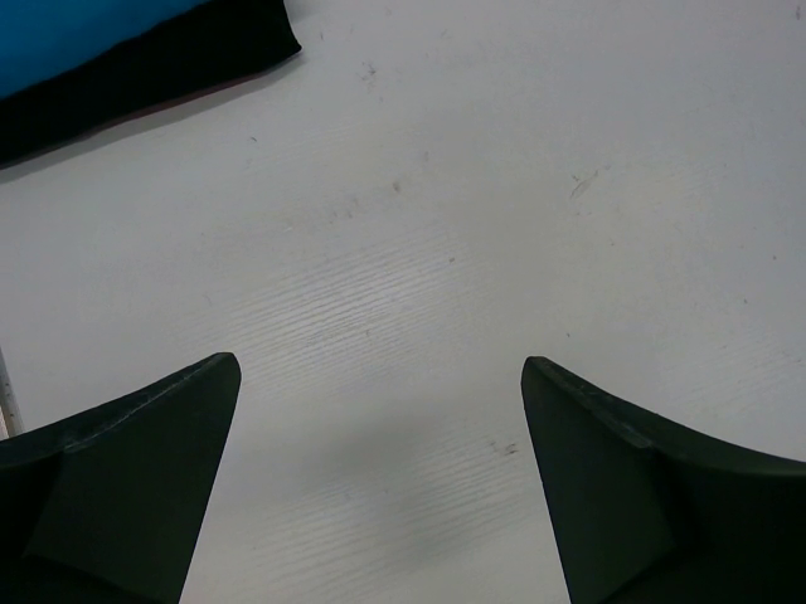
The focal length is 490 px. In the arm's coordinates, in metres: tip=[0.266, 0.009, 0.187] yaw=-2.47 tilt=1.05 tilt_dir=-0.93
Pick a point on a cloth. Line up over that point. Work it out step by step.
Cloth: at (224, 40)
Going straight down, the gripper lands at: (373, 379)
Error right in the picture ≈ -0.097 m
Error up in the picture ≈ 0.205 m
Picture right, in the arm's axes = (cos(yaw), sin(yaw)) = (cos(-2.47), sin(-2.47)) = (-0.783, -0.622)
Picture up, in the arm's axes = (-sin(yaw), cos(yaw)) = (0.622, -0.783)
Move = error right × picture right + error up × picture up = -0.097 × (-0.783, -0.622) + 0.205 × (0.622, -0.783) = (0.203, -0.100) m
Target = tip + move = (0.266, 0.009) + (0.203, -0.100) = (0.469, -0.091) m
Distance to move = √(0.203² + (-0.100)²) = 0.226 m
Lined up already (within 0.02 m)? 0.226 ≥ 0.02, so no
